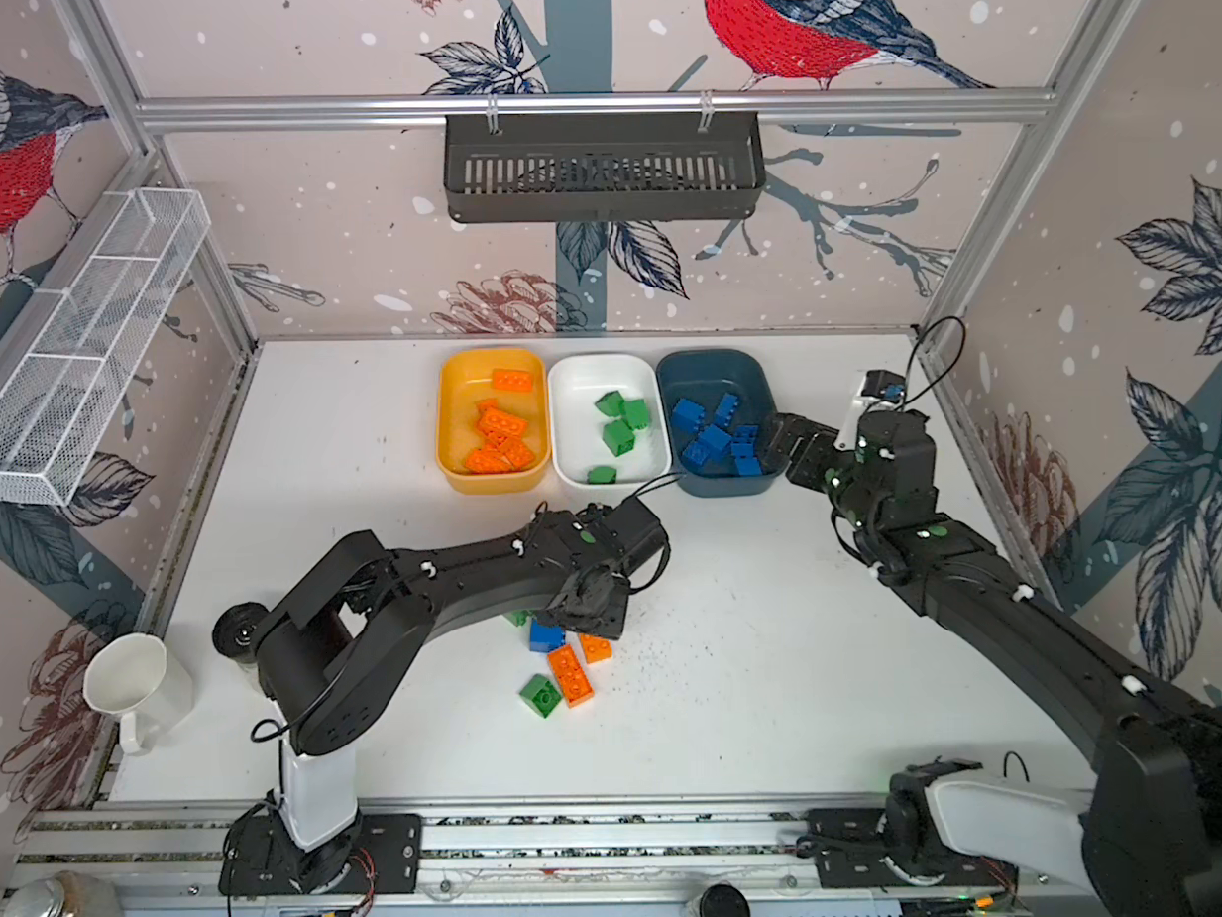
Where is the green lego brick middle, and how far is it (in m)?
(637, 411), 1.087 m
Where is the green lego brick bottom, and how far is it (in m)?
(538, 687), 0.839 m
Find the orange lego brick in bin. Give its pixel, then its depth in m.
(503, 379), 1.159 m
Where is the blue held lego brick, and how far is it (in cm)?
(714, 454), 105.4 cm
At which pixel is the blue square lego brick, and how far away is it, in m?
(688, 415), 1.088 m
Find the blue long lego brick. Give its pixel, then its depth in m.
(727, 405), 1.099 m
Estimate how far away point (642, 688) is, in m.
0.859
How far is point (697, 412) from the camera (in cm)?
109.2
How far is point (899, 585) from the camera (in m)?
0.620
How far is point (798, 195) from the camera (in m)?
1.086
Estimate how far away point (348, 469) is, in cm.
107.1
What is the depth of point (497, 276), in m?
1.196
